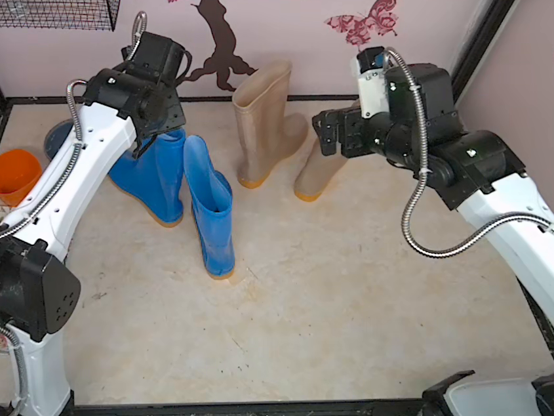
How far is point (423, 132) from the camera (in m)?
0.516
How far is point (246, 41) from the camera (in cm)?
117.0
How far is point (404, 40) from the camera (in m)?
1.170
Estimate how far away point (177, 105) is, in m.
0.756
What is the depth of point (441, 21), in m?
1.145
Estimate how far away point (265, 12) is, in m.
1.099
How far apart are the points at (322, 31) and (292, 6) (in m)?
0.107
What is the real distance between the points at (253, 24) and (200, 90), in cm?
21.6
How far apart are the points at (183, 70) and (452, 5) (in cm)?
77.0
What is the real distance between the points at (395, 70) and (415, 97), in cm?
5.0
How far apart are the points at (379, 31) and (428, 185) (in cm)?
73.2
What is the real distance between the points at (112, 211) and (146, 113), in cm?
49.3
